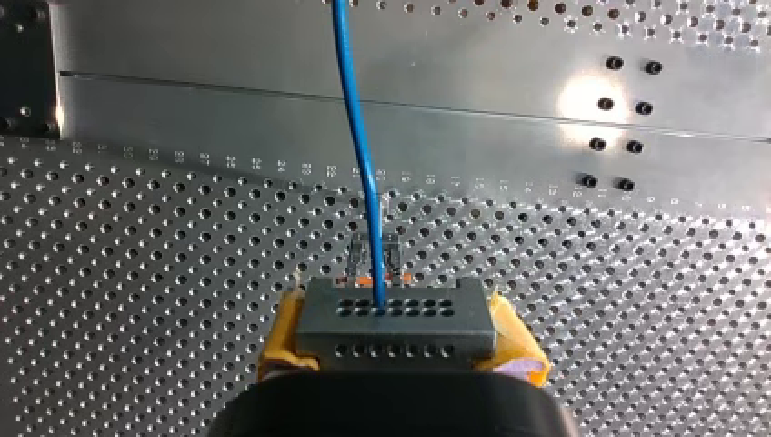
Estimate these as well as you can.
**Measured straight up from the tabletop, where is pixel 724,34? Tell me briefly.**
It's 0.0 cm up.

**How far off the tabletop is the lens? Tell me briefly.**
The camera is at 43.2 cm.

